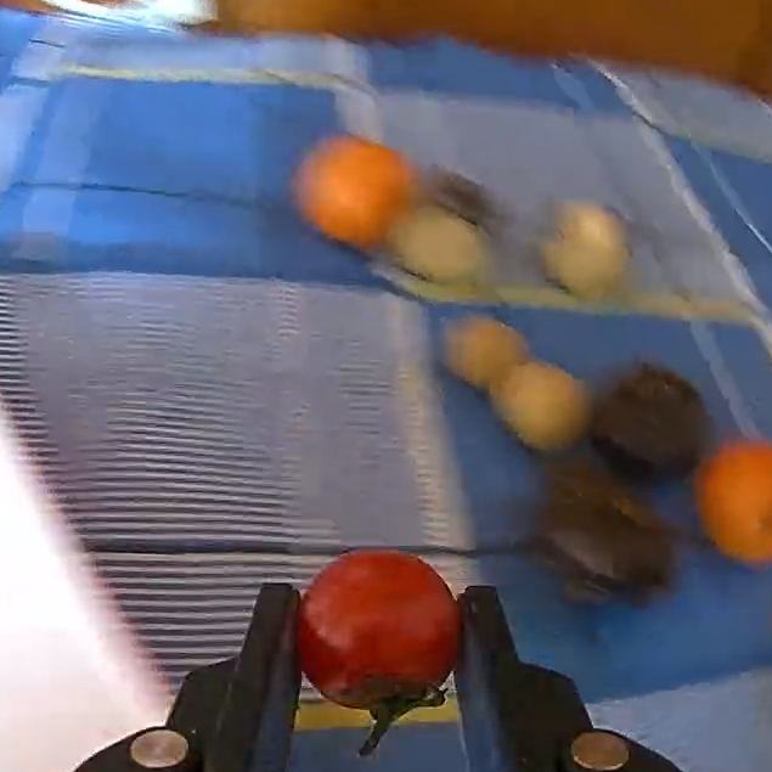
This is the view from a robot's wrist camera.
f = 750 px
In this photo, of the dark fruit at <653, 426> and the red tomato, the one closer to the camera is the red tomato.
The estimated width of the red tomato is 2.5 centimeters.
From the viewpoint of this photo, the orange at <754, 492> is 21.0 centimeters away.
